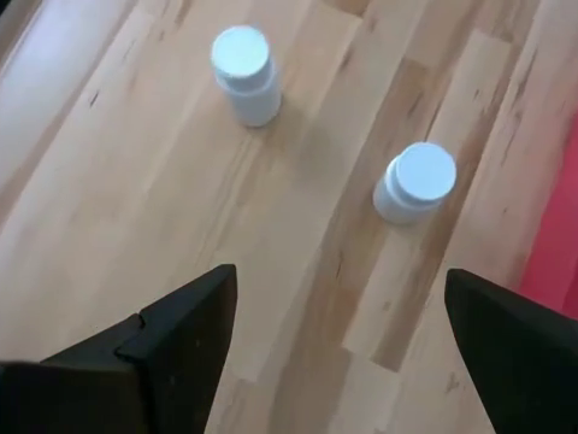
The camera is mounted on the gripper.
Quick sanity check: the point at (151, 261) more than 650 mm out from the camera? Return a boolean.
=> False
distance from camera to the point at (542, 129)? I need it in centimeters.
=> About 29.6 cm from the camera.
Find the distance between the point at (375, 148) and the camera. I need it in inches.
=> 11.8 in, roughly.
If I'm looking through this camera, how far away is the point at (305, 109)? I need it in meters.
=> 0.308 m, roughly.
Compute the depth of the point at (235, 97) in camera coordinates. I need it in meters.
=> Roughly 0.264 m.
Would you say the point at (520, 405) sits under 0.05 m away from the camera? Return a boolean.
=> False
